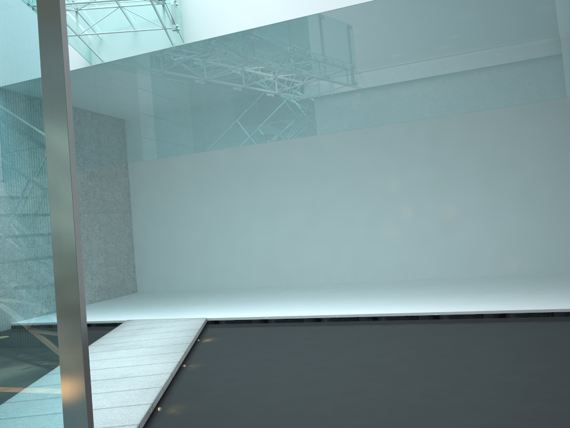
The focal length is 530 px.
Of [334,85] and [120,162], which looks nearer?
[334,85]

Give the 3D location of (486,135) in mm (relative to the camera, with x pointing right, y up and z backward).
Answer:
(2408, 942, -6311)

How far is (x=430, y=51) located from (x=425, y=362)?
8.29ft

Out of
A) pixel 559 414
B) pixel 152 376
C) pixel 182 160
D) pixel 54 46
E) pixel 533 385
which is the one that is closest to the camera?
pixel 54 46

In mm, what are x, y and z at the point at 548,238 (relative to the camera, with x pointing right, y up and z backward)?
(3028, -279, -6095)

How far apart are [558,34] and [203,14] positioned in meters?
3.10

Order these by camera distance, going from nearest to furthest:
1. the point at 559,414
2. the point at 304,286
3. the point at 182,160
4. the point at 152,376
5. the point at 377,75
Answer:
the point at 559,414
the point at 152,376
the point at 377,75
the point at 304,286
the point at 182,160

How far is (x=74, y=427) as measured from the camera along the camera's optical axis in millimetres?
1725

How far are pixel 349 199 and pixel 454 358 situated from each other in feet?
12.8

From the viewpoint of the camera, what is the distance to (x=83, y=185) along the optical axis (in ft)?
23.3

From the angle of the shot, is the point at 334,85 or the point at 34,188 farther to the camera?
the point at 334,85

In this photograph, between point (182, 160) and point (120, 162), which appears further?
point (182, 160)

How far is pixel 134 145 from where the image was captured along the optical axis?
530 centimetres

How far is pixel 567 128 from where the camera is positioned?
601cm

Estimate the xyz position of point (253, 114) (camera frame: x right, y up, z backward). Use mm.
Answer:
(-295, 920, -4854)

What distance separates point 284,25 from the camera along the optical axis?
15.6 feet

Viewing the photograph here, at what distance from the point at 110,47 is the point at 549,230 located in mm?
5242

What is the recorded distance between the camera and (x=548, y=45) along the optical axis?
4.01 metres

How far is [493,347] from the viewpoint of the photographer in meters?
3.29

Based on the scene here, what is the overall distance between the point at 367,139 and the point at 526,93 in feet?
9.35

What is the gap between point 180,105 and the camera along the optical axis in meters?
5.12

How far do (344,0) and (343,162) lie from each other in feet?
8.70

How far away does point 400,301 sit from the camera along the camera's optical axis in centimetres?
502
